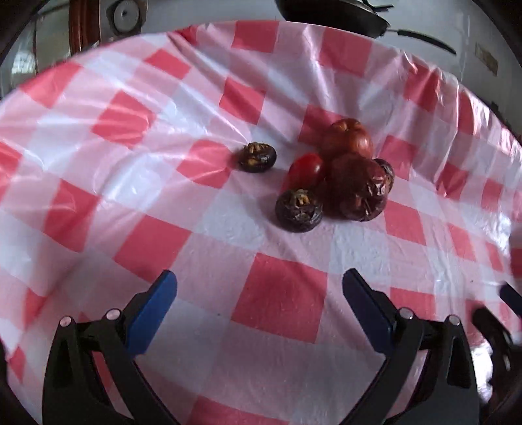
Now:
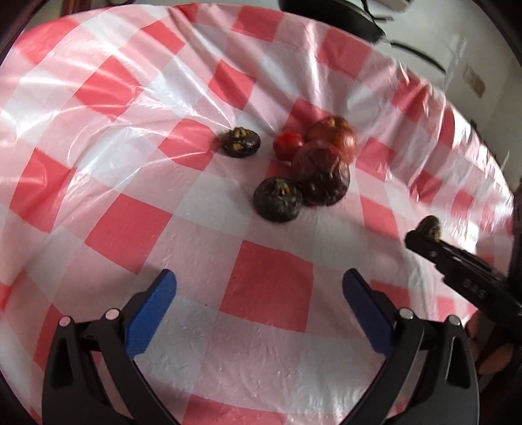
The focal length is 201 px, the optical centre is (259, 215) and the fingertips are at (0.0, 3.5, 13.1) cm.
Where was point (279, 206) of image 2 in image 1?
[295, 215]
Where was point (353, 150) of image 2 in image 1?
[369, 151]
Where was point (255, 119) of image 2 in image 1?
[270, 132]
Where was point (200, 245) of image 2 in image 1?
[215, 258]
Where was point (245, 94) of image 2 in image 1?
[256, 108]
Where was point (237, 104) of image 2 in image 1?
[250, 119]
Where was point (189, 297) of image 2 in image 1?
[203, 306]
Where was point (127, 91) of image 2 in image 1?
[140, 120]
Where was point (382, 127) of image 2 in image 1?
[399, 123]
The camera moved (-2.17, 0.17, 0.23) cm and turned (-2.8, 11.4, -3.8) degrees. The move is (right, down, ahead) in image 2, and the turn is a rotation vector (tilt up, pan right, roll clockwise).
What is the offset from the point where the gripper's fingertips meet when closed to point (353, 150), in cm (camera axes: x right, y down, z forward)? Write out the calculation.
Same point in image 1: (369, 151)
Lens distortion: too large to triangulate
Depth ≈ 20.0 cm
Right of the camera ≈ 10.5 cm
Down from the camera ≈ -7.3 cm
Offset = (right, down, depth) - fingertips = (10.5, -7.3, 20.0) - (0.0, 3.5, 13.1) = (10.5, -10.8, 6.9) cm
Between the fingers? no
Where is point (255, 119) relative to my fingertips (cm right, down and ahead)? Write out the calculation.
Same point in image 1: (270, 132)
Lens distortion: small
With the camera's turn undone = (270, 132) rotated by (2.8, -11.4, 3.8) degrees = (236, 119)
Disparity in x = 236 - 255 = -19 px
Pixels from centre = 236 - 259 = -23 px
Depth = (focal length × move right - pixels from centre × move ahead) / disparity = (201 × (-2.17) - (-23) × 0.23) / (-19) = (-436.17 - (-5.29)) / (-19) = -430.88 / (-19) = 22.7 cm
Right of the camera ≈ -0.6 cm
Down from the camera ≈ -11.7 cm
Offset = (right, down, depth) - fingertips = (-0.6, -11.7, 22.7) - (0.0, 3.5, 13.1) = (-0.6, -15.2, 9.6) cm
Between the fingers? no
